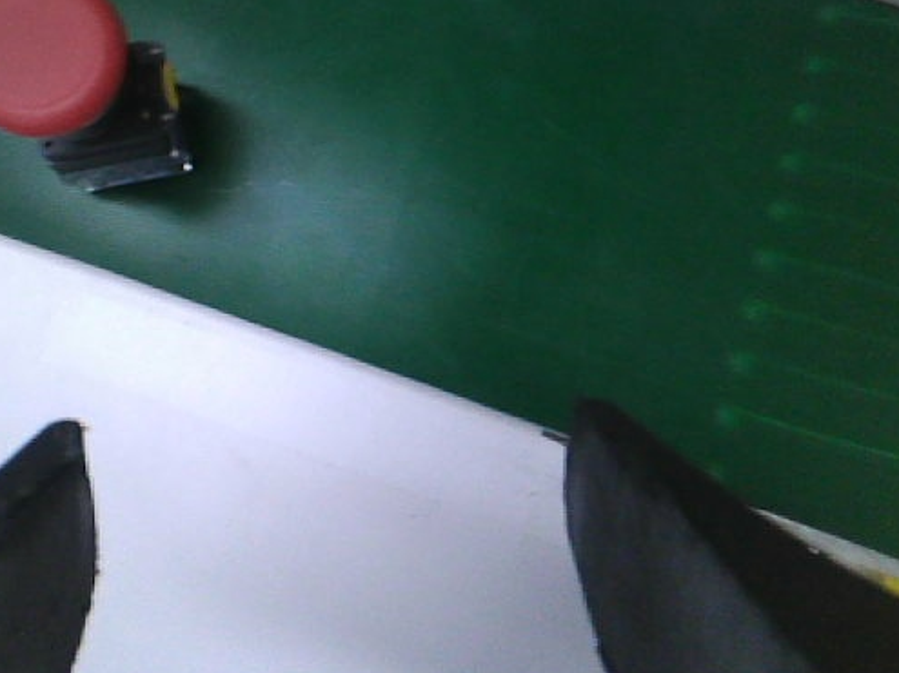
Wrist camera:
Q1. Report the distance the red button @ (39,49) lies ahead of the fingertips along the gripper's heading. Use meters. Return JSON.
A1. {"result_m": 0.099}

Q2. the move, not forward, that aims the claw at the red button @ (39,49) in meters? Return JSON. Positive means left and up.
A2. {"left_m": 0.065, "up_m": 0.040}

